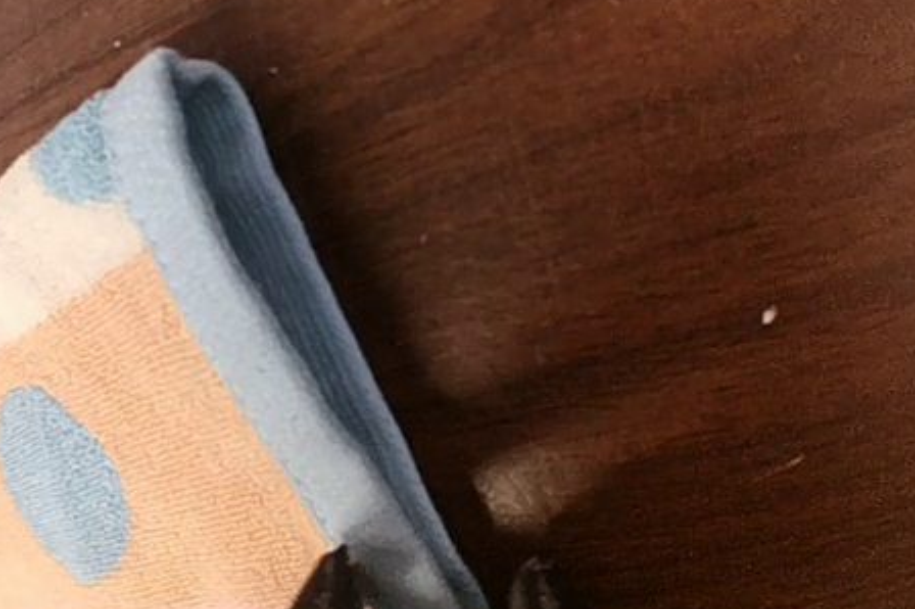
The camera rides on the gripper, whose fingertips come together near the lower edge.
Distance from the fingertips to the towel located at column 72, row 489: 7.6 centimeters.
